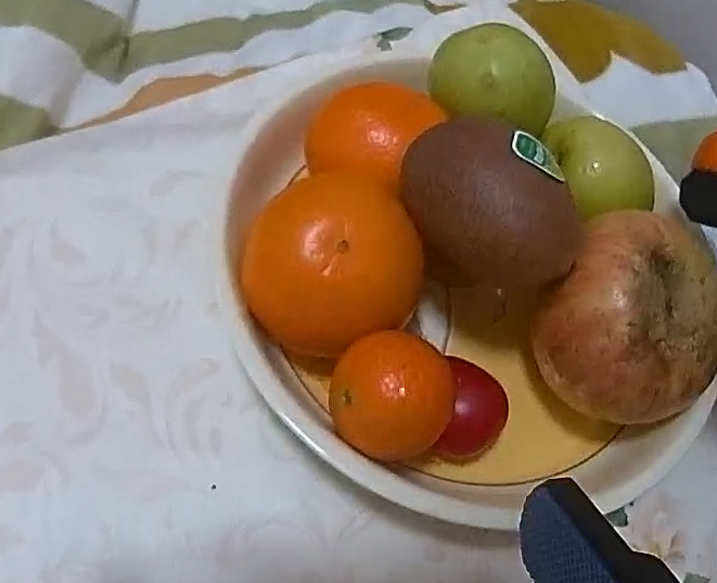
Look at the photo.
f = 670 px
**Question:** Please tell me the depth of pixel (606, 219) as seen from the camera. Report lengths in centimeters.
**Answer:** The depth of pixel (606, 219) is 20.8cm.

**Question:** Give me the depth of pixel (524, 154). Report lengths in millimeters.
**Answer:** The range from the camera to pixel (524, 154) is 194mm.

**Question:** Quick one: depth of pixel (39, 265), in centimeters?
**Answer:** The estimated depth of pixel (39, 265) from the camera is 23.5cm.

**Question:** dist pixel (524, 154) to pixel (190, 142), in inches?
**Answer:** Measured point to point, pixel (524, 154) and pixel (190, 142) are 5.9in apart.

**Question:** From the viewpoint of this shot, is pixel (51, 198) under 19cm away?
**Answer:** no

